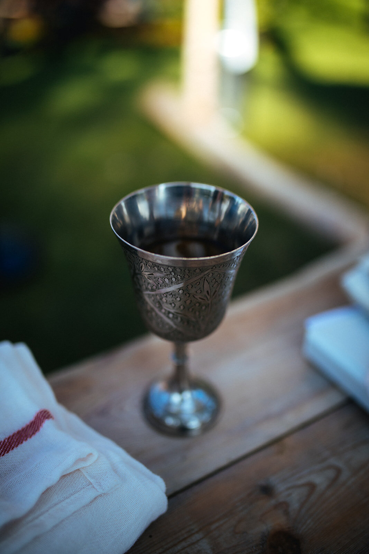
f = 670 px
**Question:** Longest visible extent of the rim of goblet? Answer in cm. Answer in a sentence.
**Answer:** The actual length of the rim of goblet is close to 7.6cm.

**Question:** I'd like to know the width of the goblet stem at x=181, y=400. Answer in cm. Answer in a sentence.
**Answer:** In reality, the goblet stem at x=181, y=400 is 4.9cm wide.

**Question:** Which object, the rim of goblet or the goblet stem at x=181, y=400, has more distance to the camera? Answer in a sentence.
**Answer:** Ranking the rim of goblet and the goblet stem at x=181, y=400 by depth, the farther comes out as the goblet stem.

